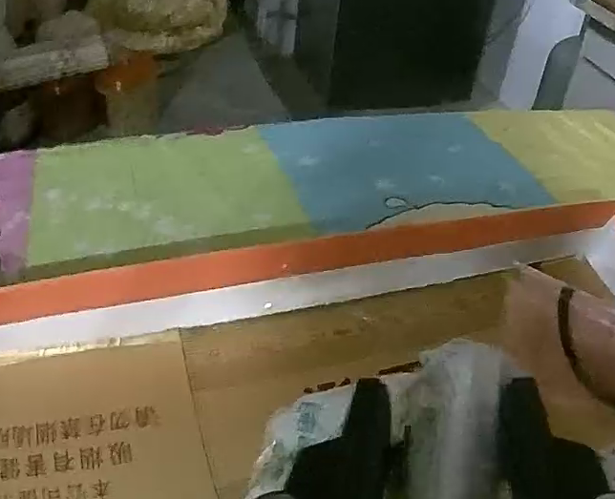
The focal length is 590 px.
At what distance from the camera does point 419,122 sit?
333 mm

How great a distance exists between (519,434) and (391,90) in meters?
1.95

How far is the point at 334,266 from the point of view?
20.2 cm

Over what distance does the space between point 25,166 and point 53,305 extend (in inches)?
5.30

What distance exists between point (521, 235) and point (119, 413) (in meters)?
0.16

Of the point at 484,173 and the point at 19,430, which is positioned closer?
the point at 19,430

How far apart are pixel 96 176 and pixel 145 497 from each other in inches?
6.68

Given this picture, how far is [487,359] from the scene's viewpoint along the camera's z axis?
112 mm

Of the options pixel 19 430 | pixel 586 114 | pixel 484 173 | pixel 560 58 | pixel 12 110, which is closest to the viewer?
pixel 19 430

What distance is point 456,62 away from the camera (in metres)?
1.96

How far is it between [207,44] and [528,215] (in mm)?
964

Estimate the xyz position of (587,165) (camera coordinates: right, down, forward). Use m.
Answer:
(0.161, -0.050, 0.310)

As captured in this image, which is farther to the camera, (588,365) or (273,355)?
(273,355)

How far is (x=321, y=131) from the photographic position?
1.044ft

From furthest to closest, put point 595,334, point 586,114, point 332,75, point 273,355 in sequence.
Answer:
point 332,75 → point 586,114 → point 273,355 → point 595,334

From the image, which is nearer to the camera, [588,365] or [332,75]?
[588,365]

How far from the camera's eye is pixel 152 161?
287mm

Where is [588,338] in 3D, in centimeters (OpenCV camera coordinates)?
(7.6, 2.5, 14.6)

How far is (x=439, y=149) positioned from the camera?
12.27 inches

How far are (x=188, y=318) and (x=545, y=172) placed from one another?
0.692 ft

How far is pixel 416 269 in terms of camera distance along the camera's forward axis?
212 mm

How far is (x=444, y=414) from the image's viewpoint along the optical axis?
0.10 meters

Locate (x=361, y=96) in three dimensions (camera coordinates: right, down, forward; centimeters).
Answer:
(17.0, -51.0, 191.8)
